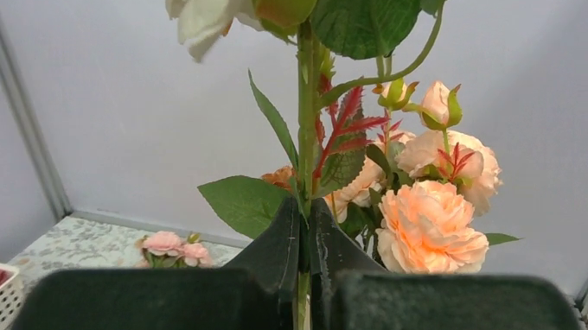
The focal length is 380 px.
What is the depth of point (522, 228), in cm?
69.3
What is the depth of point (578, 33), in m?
0.52
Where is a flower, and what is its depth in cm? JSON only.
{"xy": [162, 243], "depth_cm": 70.1}
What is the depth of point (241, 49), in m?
0.64
